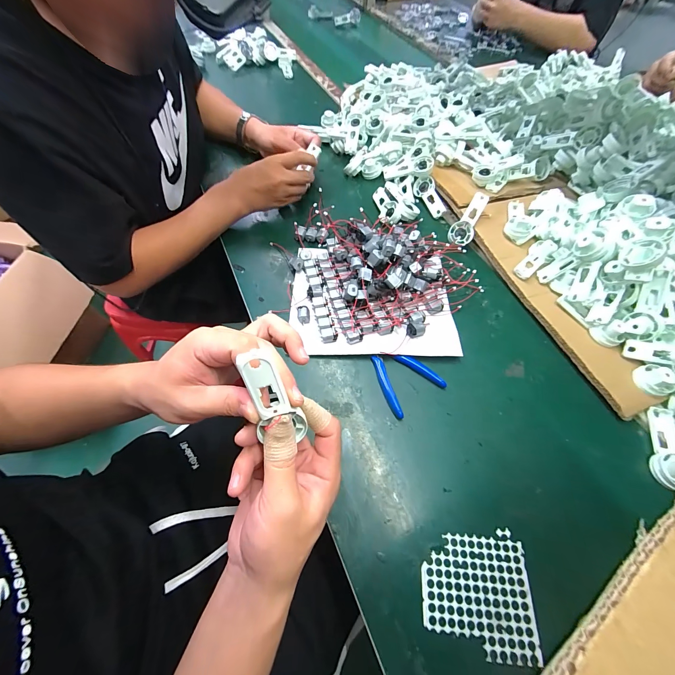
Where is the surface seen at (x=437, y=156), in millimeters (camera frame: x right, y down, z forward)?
(195, -353, 571)

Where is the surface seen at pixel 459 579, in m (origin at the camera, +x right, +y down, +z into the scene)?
(0.122, 0.242, 0.293)

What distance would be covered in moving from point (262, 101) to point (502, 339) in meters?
0.95

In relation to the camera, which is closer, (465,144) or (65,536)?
(65,536)

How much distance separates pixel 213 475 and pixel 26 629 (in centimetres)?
23.6

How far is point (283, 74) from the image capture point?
32.69 inches

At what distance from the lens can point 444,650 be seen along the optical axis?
0.27 metres

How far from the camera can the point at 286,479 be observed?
21.8 cm

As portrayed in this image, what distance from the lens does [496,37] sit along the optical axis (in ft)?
3.37

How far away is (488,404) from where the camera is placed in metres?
0.38

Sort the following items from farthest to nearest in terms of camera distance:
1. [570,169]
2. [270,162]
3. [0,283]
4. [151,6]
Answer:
[0,283] > [570,169] > [270,162] > [151,6]

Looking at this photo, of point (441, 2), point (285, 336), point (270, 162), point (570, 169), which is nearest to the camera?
point (285, 336)

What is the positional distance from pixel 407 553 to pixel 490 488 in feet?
0.39

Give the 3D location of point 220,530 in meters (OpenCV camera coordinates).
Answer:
(-0.152, 0.252, 0.382)

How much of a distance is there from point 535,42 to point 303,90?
2.857 feet

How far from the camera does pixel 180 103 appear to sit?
0.54 metres

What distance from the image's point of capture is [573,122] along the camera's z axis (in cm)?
55.0

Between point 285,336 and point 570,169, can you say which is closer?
point 285,336

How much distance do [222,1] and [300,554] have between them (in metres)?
0.52

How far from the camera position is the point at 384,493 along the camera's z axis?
1.084 feet

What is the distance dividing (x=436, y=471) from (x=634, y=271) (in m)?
0.35

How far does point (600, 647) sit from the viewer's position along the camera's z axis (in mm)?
114

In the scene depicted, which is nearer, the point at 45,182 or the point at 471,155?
the point at 45,182
